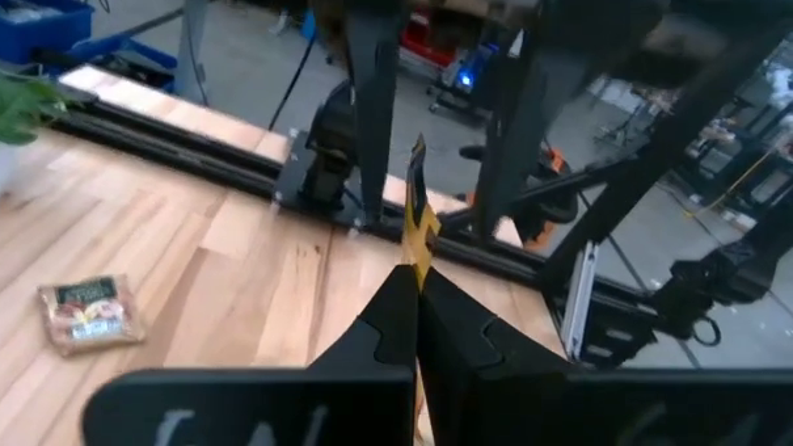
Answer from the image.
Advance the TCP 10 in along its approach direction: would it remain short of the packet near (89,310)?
No

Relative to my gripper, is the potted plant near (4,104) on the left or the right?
Left

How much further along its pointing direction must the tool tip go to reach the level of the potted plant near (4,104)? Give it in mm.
248 mm

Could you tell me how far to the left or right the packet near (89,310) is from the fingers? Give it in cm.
Left 24.9 cm

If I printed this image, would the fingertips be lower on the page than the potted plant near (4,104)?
Yes

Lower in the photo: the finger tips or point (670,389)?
Point (670,389)

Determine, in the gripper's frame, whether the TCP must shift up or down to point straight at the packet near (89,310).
Down

